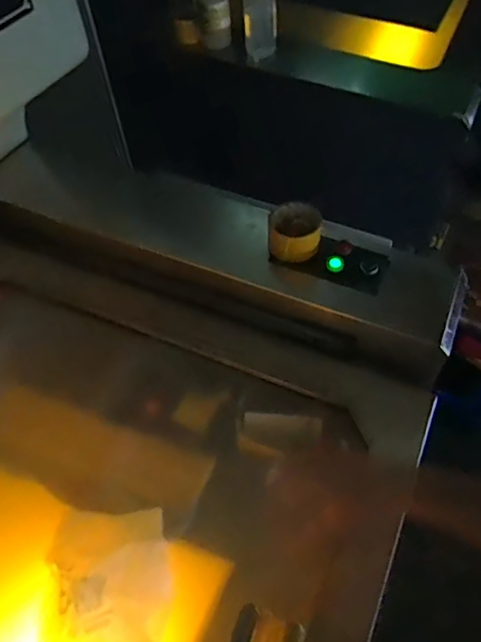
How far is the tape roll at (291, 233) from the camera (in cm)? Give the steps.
Edges: (295, 202), (295, 264)
Real size: about 9.8 cm
Apparent size = 264 - 202 = 62 px
Focal length: about 520 px
Distance = focal length * real size / apparent size = 520 * 9.8 / 62 = 82.2 cm
